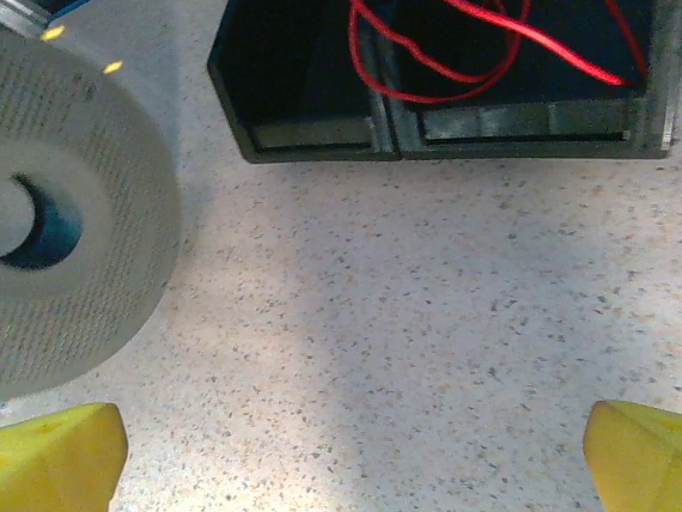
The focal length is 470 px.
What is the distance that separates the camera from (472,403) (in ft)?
0.736

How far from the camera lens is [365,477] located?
244mm

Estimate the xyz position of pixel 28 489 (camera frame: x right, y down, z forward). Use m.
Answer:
(-0.046, 0.034, 0.069)

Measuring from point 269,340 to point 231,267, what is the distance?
69 mm

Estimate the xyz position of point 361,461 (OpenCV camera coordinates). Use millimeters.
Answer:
(11, 108, 247)

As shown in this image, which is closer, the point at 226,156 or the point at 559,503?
the point at 559,503

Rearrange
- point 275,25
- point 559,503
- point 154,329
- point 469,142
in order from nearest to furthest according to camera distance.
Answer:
1. point 559,503
2. point 469,142
3. point 275,25
4. point 154,329

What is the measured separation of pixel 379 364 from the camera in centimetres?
25.6

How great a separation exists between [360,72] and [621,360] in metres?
0.171

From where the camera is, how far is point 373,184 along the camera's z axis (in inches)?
11.47

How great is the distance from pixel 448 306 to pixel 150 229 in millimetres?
180

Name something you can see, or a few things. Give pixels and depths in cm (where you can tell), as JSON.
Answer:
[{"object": "red cable", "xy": [596, 68]}, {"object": "spool", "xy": [95, 189], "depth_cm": 25.2}]

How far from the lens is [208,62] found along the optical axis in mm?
286

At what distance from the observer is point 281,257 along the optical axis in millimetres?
317

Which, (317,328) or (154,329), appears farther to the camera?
(154,329)

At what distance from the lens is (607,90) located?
0.185m

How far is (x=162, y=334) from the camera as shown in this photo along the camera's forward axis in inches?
14.36

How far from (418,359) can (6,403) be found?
0.442 m
